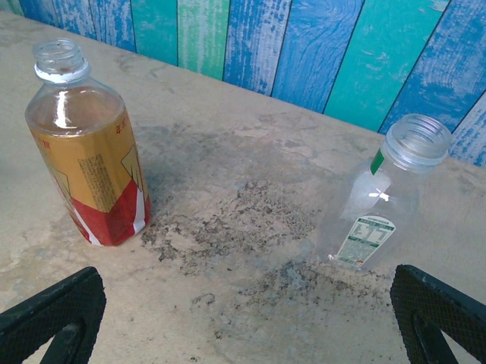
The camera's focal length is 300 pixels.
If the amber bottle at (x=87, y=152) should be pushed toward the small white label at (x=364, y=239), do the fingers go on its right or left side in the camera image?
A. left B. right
A.
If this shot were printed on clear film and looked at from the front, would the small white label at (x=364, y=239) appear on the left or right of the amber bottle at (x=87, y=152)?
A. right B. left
A.
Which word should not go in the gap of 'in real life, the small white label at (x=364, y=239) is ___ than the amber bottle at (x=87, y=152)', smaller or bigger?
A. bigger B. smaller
A.
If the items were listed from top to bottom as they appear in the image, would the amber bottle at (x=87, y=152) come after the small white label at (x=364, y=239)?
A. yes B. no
B.
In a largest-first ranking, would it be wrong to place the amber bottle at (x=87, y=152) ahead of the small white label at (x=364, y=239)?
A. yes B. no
B.
